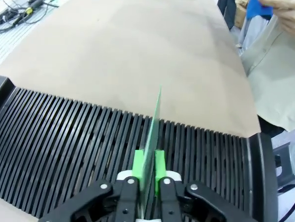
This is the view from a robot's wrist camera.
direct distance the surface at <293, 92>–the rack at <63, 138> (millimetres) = 513
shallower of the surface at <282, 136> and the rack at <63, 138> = rack at <63, 138>
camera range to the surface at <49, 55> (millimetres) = 338
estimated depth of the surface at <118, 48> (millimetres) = 372
